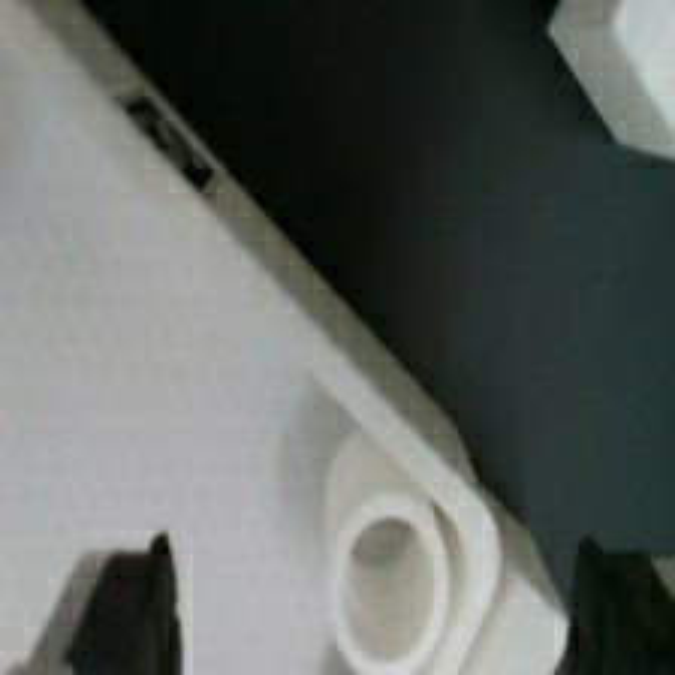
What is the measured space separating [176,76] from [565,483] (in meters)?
0.142

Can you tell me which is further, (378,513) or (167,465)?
(167,465)

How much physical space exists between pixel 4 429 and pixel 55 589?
3.3 cm

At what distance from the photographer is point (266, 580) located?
0.159 metres

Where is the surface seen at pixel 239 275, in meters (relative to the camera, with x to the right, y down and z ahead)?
(-0.025, -0.008, 0.114)

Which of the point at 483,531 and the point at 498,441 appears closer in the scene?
the point at 483,531

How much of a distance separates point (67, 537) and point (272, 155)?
9.4 centimetres

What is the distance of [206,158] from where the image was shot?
129mm

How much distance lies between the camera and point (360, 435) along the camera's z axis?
5.73 inches

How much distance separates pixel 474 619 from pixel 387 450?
0.135 feet

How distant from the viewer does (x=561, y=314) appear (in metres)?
0.151

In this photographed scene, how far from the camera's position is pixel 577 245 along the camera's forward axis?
147 millimetres

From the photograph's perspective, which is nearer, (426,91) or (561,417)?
(426,91)

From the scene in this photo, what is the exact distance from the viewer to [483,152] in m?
0.140

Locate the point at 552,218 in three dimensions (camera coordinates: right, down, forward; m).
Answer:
(0.064, -0.019, 0.145)

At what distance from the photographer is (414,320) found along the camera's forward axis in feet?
0.483

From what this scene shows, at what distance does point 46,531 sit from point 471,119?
14.7 centimetres

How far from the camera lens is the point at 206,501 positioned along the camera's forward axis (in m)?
0.152

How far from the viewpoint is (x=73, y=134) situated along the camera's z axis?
0.425 ft

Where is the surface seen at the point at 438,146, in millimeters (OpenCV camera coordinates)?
(28, -30, 138)

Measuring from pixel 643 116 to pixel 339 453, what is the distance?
0.098 meters
